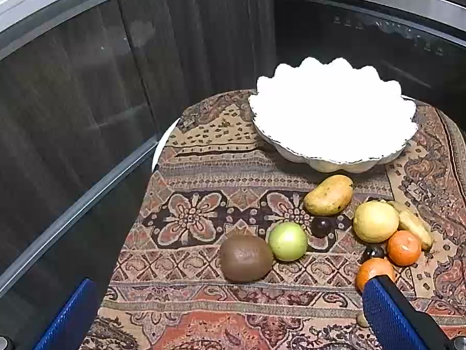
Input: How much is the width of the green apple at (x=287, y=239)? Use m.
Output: It measures about 0.046 m.
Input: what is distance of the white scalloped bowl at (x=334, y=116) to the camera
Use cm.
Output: The camera is 56.8 cm from the white scalloped bowl at (x=334, y=116).
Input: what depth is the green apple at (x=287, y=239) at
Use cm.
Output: Maybe 37.9 cm.
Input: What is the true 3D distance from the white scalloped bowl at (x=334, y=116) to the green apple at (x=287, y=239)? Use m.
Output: roughly 0.297 m
